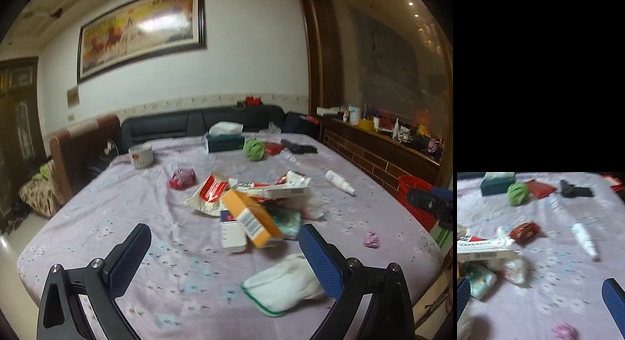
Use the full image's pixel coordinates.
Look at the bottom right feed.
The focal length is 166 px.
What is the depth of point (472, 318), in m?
0.217
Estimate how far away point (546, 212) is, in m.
0.476
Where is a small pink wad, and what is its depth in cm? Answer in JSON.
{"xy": [565, 333], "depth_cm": 18.0}
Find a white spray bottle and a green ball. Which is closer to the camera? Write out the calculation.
White spray bottle: pixel (585, 238), depth ≈ 32.5 cm
Green ball: pixel (518, 193), depth ≈ 51.3 cm
Compare the depths: 32.5 < 51.3
Answer: white spray bottle
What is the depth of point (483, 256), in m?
0.251
